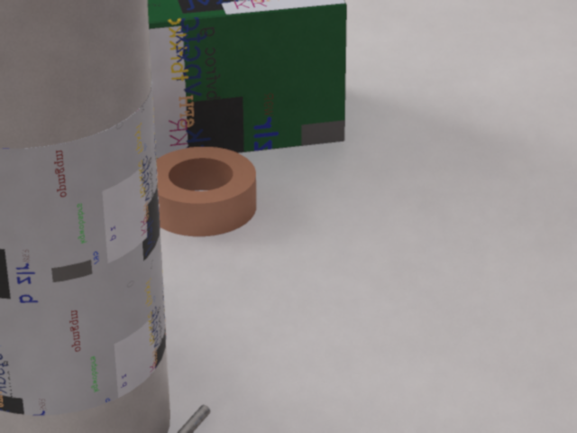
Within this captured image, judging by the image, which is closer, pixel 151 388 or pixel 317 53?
pixel 151 388

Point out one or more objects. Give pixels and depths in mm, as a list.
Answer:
- box [247, 73]: 818 mm

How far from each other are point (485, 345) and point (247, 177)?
0.156 m

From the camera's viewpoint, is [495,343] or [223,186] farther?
[223,186]

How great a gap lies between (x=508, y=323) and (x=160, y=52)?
22.6cm

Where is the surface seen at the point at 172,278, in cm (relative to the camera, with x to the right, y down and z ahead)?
(-5.4, 2.9, 74.5)

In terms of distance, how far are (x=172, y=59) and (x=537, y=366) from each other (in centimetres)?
24.9

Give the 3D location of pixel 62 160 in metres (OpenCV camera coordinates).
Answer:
(-0.077, -0.019, 0.542)

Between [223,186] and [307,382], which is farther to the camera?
[223,186]

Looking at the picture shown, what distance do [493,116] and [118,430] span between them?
1.130ft

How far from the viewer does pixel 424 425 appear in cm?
65.4

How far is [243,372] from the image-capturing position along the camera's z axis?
0.684 m

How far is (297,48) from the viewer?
0.817 metres

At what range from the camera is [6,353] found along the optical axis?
0.584 m

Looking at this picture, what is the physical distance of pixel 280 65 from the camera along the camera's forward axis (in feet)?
2.689

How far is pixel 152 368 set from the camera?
619mm

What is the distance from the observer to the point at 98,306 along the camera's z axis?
1.902 ft

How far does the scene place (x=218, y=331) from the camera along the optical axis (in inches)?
27.92
